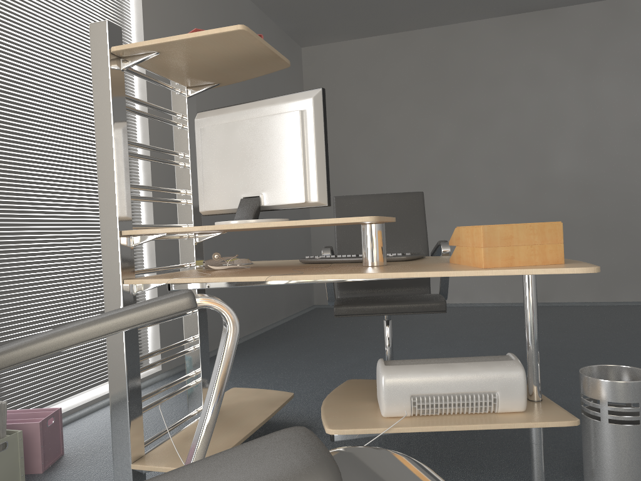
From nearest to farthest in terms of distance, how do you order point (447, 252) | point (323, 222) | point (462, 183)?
1. point (323, 222)
2. point (447, 252)
3. point (462, 183)

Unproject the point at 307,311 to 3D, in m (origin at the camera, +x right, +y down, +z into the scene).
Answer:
(-0.14, 0.78, 6.08)

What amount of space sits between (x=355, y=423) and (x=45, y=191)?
1.96m

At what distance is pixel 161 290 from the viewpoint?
11.4 ft

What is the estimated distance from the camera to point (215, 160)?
6.27ft

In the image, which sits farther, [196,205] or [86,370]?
[86,370]

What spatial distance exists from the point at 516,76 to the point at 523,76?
7 centimetres

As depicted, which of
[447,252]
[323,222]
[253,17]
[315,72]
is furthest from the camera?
[315,72]

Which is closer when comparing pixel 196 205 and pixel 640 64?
pixel 196 205

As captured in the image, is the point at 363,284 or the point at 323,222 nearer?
the point at 323,222

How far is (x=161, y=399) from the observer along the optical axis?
201 cm

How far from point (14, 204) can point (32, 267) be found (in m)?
0.30

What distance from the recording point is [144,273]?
76.9 inches

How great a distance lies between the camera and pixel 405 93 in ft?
19.8

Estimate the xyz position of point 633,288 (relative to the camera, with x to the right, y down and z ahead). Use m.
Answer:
(3.06, 0.47, 5.43)

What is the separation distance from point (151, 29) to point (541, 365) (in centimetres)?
317

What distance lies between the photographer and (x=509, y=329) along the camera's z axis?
4493 millimetres

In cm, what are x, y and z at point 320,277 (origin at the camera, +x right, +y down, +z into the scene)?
(0, 11, 158)

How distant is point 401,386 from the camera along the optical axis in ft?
5.41

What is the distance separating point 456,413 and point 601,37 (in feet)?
16.8

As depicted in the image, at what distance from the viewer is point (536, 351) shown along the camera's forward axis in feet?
5.77

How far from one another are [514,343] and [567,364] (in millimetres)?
648

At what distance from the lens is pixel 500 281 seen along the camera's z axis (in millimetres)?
5801
